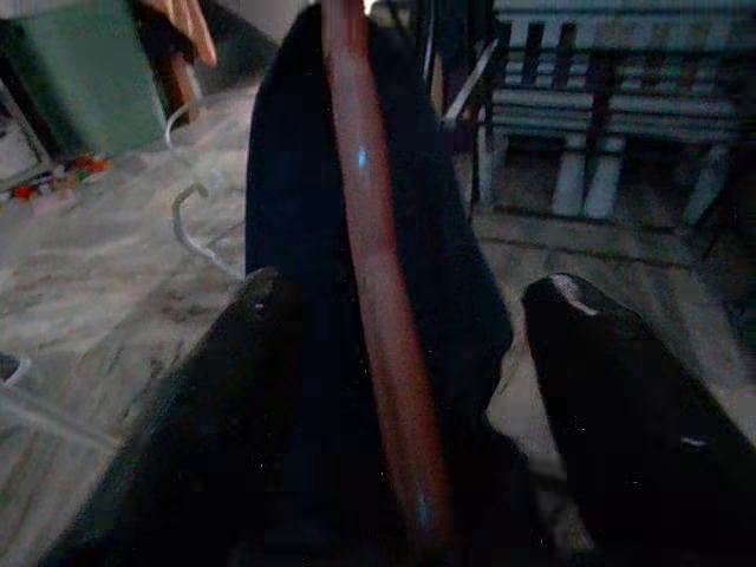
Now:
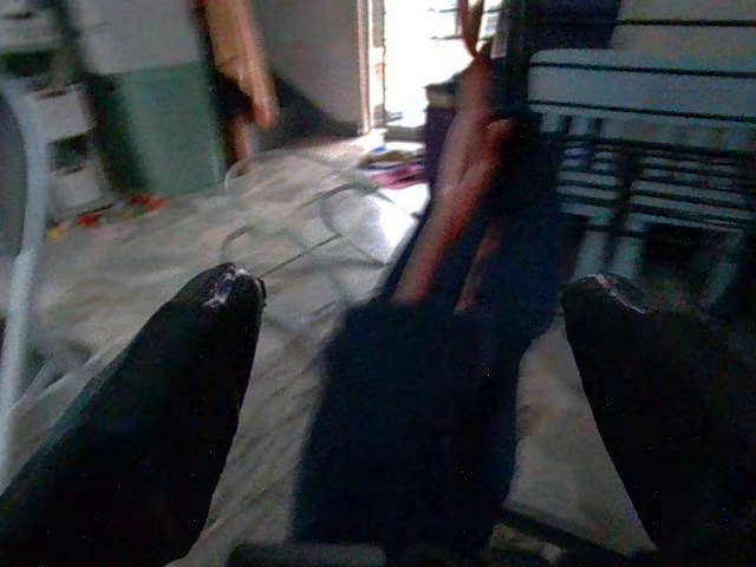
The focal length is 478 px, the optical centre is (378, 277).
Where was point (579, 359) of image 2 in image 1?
on the gripper
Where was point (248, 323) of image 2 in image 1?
on the gripper
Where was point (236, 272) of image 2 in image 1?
on the gripper
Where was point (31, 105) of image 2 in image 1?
out of view
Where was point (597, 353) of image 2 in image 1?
on the gripper
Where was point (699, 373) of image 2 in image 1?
on the gripper
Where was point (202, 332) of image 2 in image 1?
on the gripper
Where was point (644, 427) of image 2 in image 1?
on the gripper
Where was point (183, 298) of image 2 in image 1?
on the gripper
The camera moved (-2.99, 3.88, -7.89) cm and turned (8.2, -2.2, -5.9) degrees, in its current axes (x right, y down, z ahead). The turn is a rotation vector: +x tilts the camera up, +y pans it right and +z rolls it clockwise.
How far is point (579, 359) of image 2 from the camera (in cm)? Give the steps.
In image 1: it moves with the camera, so can't triangulate
Estimated depth ≈ 9.4 cm
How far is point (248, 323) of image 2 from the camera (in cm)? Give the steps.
In image 1: it moves with the camera, so can't triangulate
Estimated depth ≈ 9.1 cm
